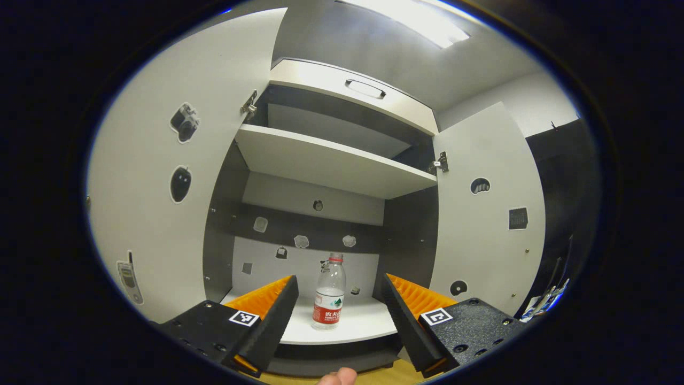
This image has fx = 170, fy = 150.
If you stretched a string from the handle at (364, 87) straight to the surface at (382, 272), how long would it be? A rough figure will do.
26 inches
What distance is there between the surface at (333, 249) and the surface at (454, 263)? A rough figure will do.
14 inches
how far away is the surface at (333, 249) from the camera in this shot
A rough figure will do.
21 inches
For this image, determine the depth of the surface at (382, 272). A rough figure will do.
21 inches
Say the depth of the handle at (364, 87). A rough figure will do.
15 inches
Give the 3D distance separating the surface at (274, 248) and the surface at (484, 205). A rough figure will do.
22 inches
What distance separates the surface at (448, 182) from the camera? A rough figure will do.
14 inches
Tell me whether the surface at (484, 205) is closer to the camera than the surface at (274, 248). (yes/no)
yes
